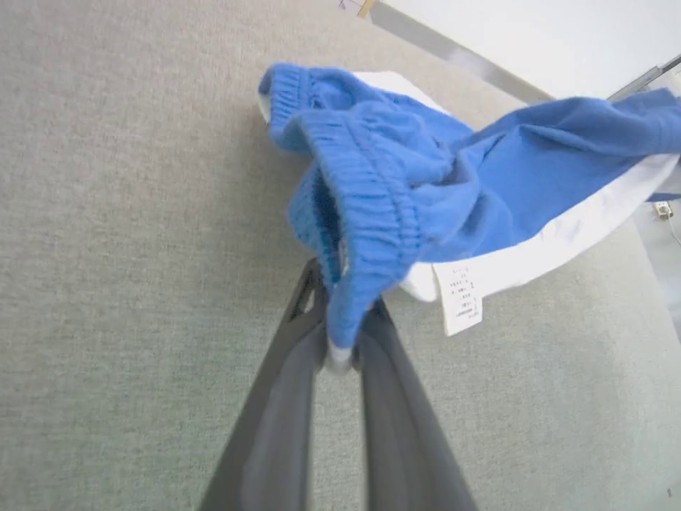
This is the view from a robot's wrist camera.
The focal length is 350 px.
Where along the depth axis is the spot at pixel (151,208), counting from the camera (inches)? Answer: 6.1
At what distance from the camera does the spot at pixel (120,204) appear (inches)? Answer: 5.9
ok so the spot at pixel (290,106) and the spot at pixel (216,37), which one is further away from the camera in this shot Answer: spot at pixel (216,37)
what is distance of the spot at pixel (74,231) to the camera
Use inches. Answer: 5.4
From the camera, how far is the spot at pixel (386,124) (inches)? Answer: 4.4
